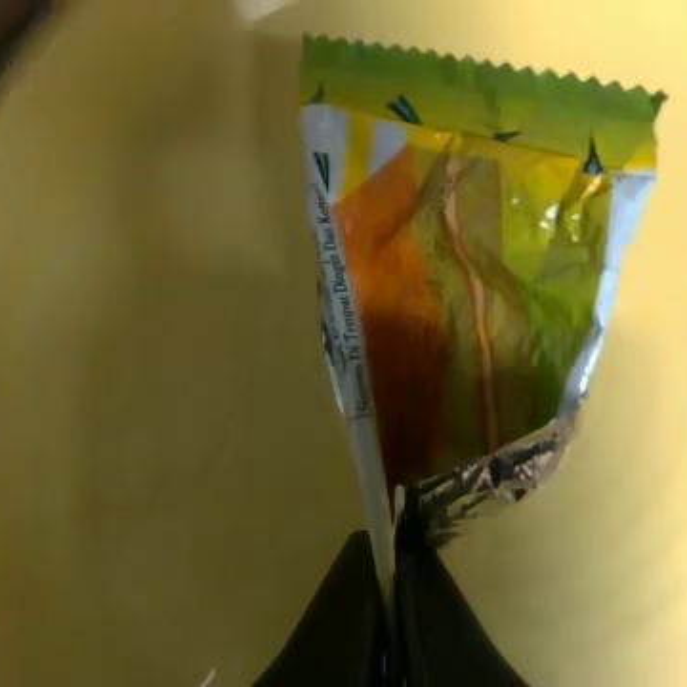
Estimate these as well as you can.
Prompt: Relative to the gripper, where exactly is the yellow plate at [92, 384]: left/right, above/below, ahead/behind (cm)?
Response: The move is 5.1 centimetres to the left, 1.7 centimetres up and 2.6 centimetres forward.

